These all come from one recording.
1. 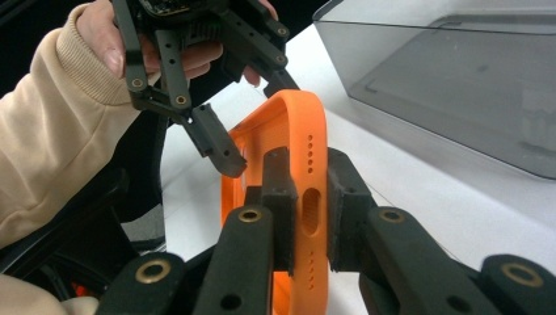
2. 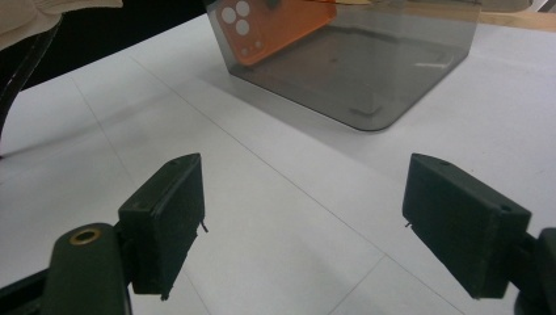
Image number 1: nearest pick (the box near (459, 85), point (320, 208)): point (320, 208)
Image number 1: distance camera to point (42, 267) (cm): 48
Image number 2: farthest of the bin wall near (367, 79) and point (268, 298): bin wall near (367, 79)
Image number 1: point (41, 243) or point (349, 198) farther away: point (41, 243)
